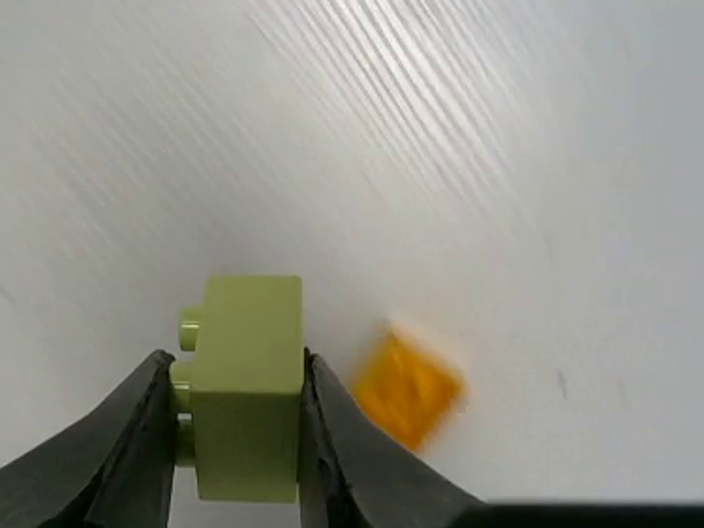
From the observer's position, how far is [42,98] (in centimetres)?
25.2

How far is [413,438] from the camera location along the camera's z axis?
255mm

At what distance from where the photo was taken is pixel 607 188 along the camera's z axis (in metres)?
0.27

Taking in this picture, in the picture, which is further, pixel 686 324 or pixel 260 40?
pixel 686 324

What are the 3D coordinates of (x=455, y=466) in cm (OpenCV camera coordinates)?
(3.8, 7.6, 28.0)

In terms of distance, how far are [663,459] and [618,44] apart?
150 millimetres

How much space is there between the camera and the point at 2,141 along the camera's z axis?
254 mm

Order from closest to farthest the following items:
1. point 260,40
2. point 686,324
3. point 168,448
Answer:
point 168,448, point 260,40, point 686,324

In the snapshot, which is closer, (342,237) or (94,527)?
(94,527)

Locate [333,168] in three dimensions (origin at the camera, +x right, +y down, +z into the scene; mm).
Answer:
(-7, -33, 260)

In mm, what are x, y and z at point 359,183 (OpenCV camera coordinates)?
(2, -28, 261)

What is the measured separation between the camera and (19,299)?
0.26m

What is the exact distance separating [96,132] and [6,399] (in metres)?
0.11

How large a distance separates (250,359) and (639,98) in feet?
0.62

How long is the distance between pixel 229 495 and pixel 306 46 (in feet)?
0.54

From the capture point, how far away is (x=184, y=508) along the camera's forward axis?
279mm

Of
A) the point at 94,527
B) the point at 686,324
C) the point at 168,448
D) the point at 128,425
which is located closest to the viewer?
the point at 94,527

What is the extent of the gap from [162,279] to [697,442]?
206mm

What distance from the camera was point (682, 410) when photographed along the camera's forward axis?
0.28m

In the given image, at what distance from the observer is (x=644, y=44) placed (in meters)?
0.26

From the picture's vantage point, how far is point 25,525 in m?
0.06

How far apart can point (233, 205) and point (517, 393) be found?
12.4cm

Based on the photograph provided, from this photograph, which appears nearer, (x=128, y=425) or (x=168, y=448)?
(x=128, y=425)
